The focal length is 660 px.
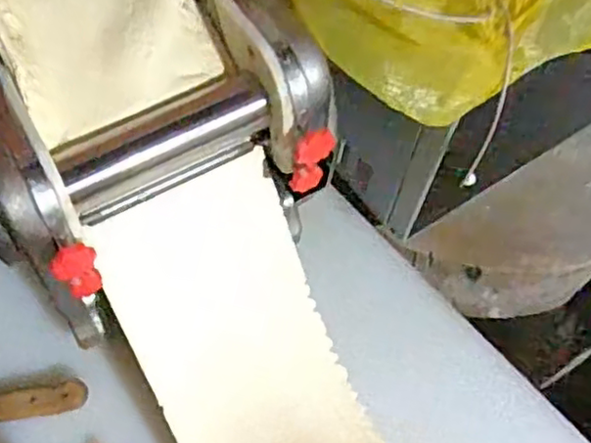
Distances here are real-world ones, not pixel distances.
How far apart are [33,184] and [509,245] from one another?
574 millimetres

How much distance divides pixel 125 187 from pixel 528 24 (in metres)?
0.343

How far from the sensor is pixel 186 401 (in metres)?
0.584

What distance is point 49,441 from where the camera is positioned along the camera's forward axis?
0.636 m

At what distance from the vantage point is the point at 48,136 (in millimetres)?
492

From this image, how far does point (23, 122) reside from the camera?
0.470 meters

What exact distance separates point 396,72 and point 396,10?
5.0 centimetres

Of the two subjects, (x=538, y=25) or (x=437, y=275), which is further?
(x=437, y=275)

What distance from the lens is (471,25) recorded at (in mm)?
530

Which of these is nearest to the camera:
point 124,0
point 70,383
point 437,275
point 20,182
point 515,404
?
point 20,182

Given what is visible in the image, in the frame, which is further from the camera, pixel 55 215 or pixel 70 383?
pixel 70 383

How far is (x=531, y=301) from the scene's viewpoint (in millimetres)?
877

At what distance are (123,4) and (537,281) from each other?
577 mm

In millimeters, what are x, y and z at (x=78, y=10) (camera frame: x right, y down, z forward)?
(-179, -172, 534)

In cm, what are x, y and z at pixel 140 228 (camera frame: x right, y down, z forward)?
(-14.0, 0.7, 57.8)

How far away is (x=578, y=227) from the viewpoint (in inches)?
33.11

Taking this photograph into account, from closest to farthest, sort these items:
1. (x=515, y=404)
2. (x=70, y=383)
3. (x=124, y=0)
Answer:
(x=124, y=0)
(x=70, y=383)
(x=515, y=404)

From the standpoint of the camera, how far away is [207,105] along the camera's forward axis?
0.555 metres

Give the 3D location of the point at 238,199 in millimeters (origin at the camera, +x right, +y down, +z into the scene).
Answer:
(-56, -19, 611)

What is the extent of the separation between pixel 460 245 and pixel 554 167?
0.153 m

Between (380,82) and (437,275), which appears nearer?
(380,82)

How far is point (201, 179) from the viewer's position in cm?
59.7

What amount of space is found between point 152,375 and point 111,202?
16.5 cm
